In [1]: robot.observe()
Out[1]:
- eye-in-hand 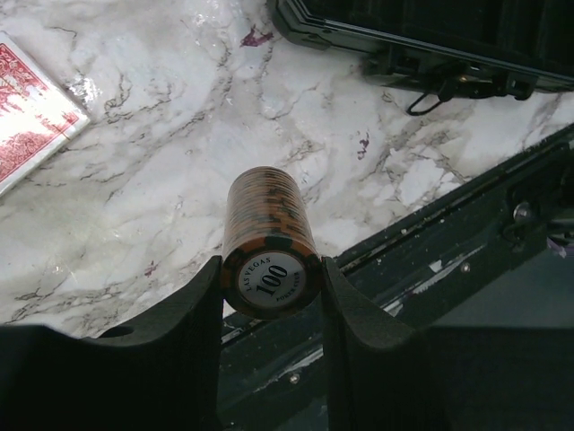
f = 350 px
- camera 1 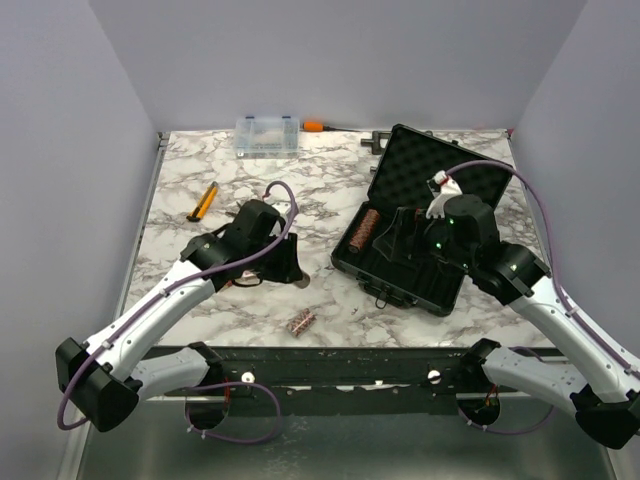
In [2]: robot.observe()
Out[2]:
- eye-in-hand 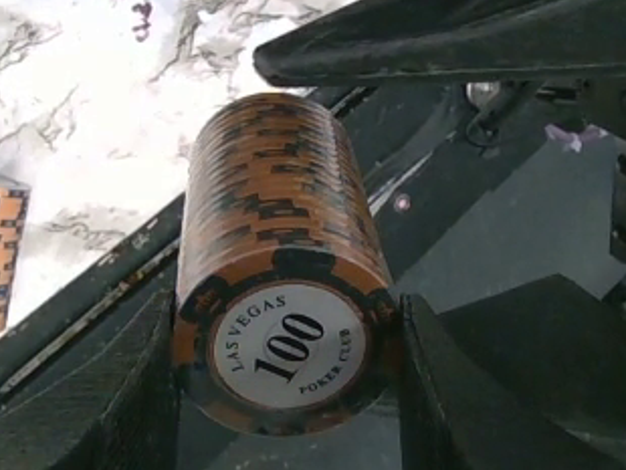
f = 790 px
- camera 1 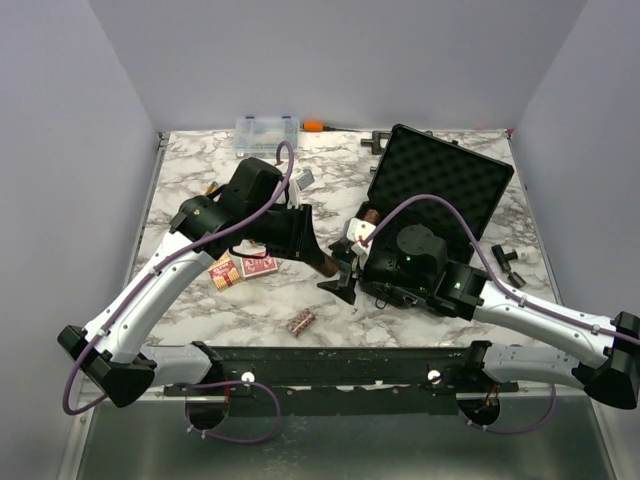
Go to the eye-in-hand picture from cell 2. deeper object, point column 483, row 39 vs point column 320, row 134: Point column 320, row 134.
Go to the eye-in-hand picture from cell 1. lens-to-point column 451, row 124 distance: 363 millimeters.
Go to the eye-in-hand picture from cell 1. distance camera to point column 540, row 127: 410 millimeters.
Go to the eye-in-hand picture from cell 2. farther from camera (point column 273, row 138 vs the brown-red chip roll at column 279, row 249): Point column 273, row 138.
